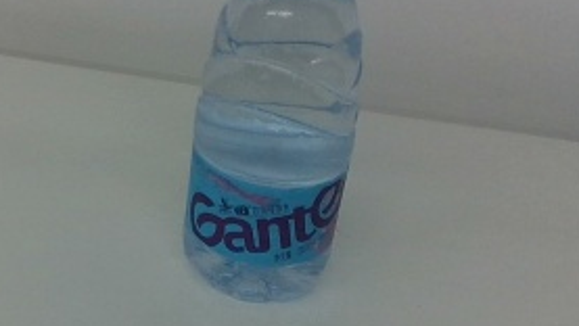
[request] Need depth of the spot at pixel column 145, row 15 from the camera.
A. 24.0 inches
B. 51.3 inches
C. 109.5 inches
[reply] A.
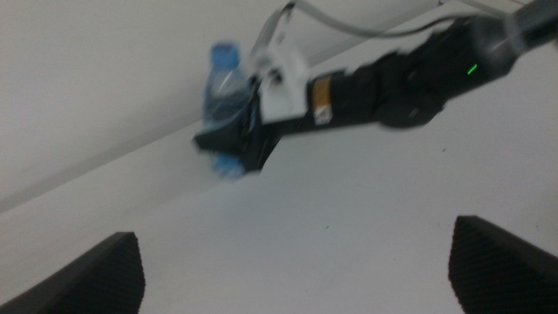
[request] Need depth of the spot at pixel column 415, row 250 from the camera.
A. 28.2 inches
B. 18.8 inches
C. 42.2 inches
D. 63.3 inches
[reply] B.
